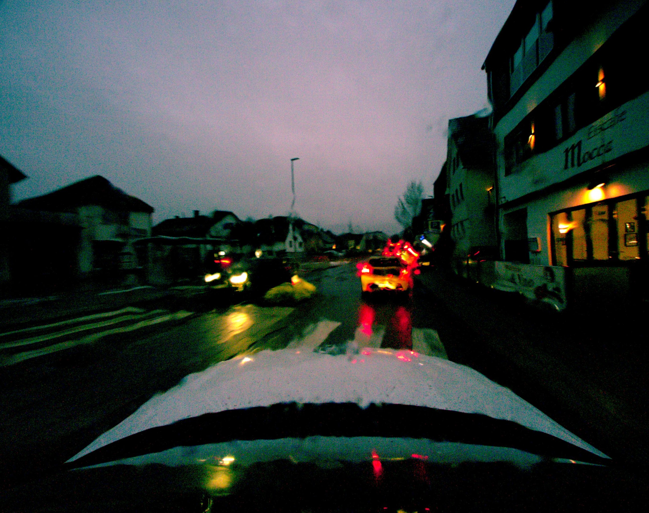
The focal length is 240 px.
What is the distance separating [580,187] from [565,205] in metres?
0.69

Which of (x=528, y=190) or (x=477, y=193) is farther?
(x=477, y=193)

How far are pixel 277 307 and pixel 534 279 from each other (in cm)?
613

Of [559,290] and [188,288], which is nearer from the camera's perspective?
[559,290]

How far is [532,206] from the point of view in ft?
29.8

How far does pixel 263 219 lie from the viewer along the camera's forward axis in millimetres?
53959

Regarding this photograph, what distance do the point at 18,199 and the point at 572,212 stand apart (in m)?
29.3

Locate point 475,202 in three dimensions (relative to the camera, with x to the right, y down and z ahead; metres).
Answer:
(9.89, -3.50, 16.36)

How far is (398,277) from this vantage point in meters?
8.31

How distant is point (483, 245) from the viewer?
1627cm

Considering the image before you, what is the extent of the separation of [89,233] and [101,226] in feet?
3.29

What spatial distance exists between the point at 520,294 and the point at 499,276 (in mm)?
1072

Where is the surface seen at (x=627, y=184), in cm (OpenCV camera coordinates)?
(681, -160, 554)

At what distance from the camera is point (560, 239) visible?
8076 millimetres

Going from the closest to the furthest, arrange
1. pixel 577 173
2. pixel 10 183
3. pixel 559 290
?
pixel 559 290, pixel 577 173, pixel 10 183

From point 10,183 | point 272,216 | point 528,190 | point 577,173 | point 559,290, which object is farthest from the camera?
point 272,216

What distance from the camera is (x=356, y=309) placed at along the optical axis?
6605mm

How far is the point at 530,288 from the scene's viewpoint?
553cm

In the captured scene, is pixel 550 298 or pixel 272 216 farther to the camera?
pixel 272 216

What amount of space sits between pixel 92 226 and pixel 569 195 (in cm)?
2940

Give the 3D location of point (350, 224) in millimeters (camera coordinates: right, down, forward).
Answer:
(3707, -5338, 42469)

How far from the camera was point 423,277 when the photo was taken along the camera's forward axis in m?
13.5

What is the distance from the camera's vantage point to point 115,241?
21.4m
